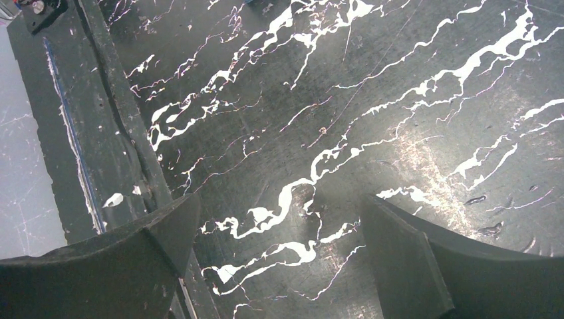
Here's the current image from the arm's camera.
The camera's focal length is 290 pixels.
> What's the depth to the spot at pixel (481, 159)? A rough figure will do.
20 centimeters
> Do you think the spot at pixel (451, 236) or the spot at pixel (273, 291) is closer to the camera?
The spot at pixel (451, 236)
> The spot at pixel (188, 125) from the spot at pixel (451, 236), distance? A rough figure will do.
26 centimeters
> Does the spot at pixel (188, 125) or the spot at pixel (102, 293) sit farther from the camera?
The spot at pixel (188, 125)
